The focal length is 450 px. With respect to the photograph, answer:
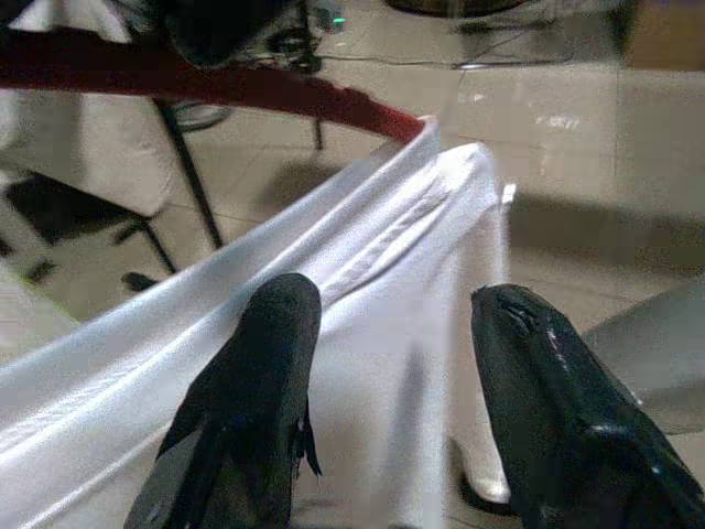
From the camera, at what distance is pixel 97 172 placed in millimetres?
704

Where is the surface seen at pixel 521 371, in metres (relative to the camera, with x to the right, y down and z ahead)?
(0.027, 0.018, 0.074)

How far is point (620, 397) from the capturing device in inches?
2.52

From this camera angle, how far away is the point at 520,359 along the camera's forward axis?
7.5 cm

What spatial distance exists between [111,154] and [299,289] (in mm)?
731

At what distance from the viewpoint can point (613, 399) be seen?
0.063 metres

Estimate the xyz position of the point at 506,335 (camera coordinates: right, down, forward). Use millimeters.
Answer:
(27, 13, 81)

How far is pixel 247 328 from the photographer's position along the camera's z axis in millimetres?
79

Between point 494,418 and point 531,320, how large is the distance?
0.021m

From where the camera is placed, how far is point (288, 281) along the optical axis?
9.5cm

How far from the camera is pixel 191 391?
7.0 cm

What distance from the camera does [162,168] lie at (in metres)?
0.757

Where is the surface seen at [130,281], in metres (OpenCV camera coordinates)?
(-0.470, 0.039, 0.929)

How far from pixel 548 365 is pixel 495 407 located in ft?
0.061

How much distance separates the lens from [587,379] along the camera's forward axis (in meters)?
0.066
